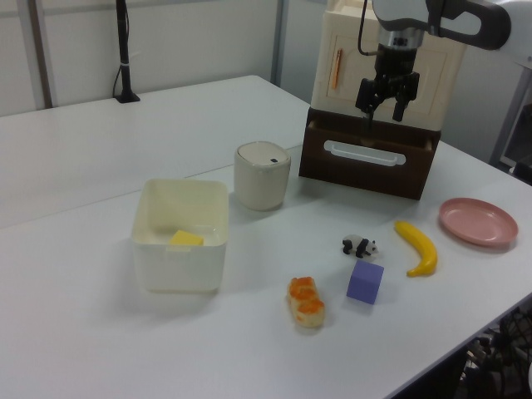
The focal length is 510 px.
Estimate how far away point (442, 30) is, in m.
0.751
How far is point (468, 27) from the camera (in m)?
0.716
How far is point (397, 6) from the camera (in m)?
0.799
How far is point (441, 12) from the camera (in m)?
0.742
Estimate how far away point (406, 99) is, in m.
1.067
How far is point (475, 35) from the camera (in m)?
0.712
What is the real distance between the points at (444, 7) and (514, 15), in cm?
10.0
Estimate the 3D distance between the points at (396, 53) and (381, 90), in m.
0.077
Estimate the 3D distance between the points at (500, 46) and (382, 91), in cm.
33.0
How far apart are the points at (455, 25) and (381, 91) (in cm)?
28.9
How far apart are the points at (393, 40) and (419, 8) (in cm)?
17.8
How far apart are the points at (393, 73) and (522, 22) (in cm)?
32.6
